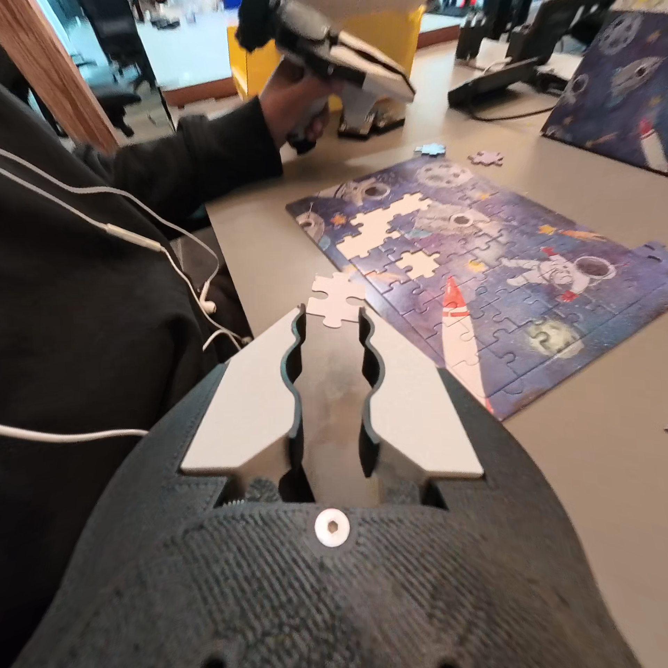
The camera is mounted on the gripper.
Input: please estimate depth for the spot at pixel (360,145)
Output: Around 0.400 m.
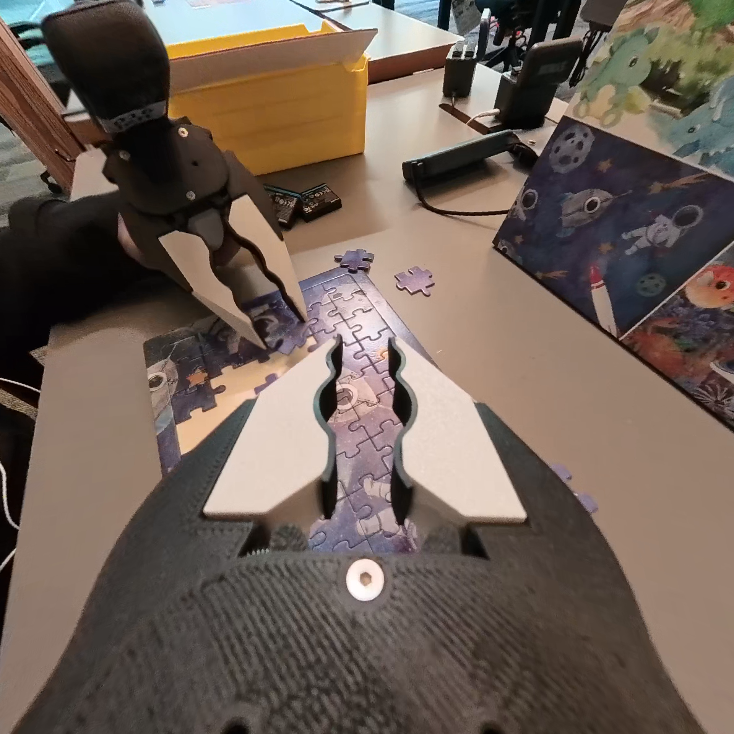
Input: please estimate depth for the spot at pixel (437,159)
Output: Around 0.352 m.
